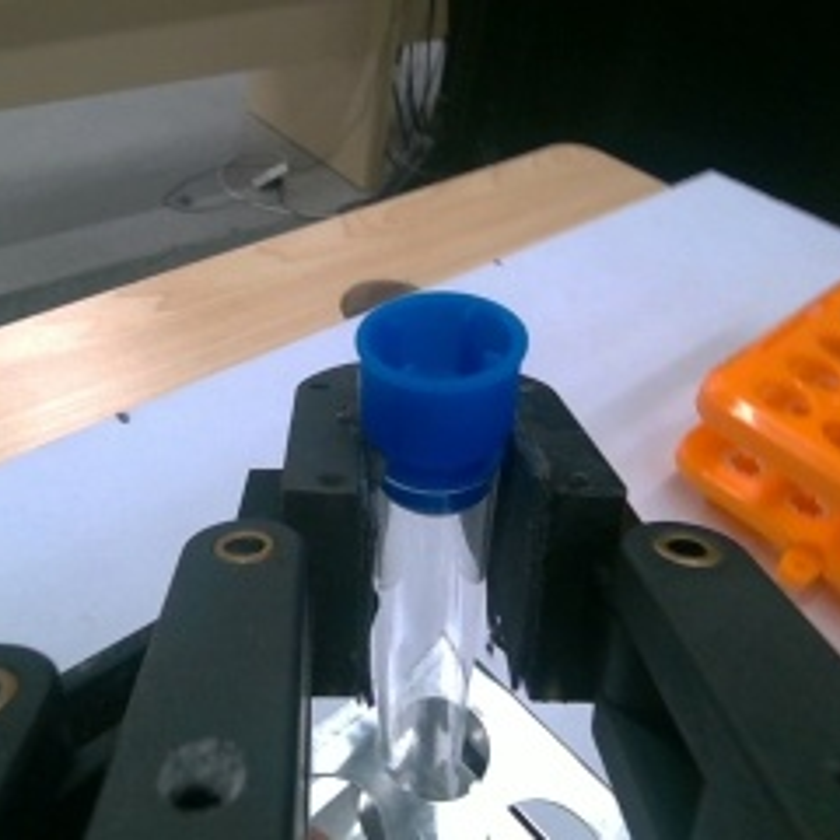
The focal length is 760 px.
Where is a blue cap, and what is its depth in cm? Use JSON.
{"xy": [439, 341], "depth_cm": 9.4}
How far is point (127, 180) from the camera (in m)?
1.83
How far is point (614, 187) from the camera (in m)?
0.48
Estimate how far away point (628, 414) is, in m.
0.30
